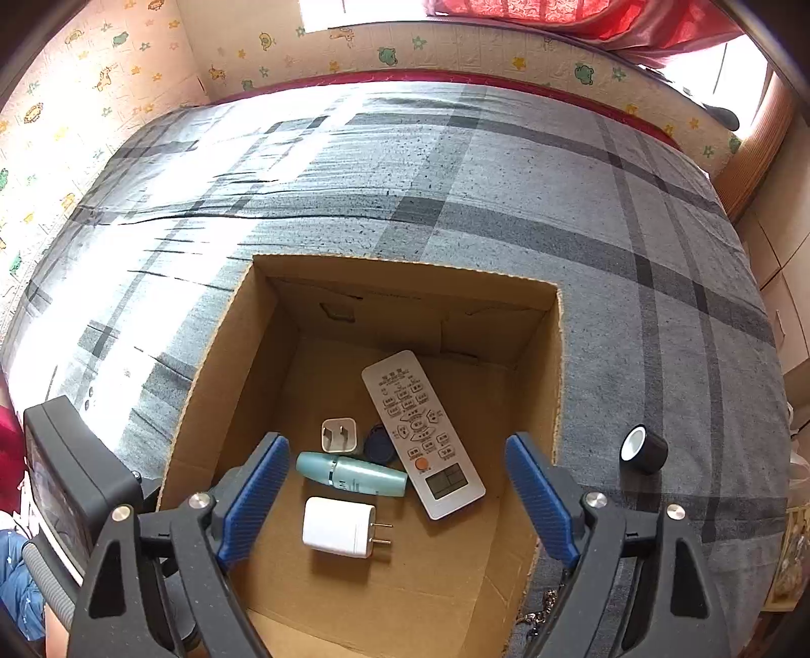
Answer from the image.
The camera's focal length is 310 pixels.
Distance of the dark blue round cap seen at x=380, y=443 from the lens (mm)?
~242 millimetres
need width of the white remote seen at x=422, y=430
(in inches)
~1.8 inches
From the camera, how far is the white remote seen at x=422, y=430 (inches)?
~9.0 inches
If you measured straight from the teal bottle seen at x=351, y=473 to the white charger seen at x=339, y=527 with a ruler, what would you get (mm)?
~42 millimetres
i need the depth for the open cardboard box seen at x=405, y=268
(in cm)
~18.6 centimetres
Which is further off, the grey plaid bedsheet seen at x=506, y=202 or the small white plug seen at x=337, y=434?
The grey plaid bedsheet
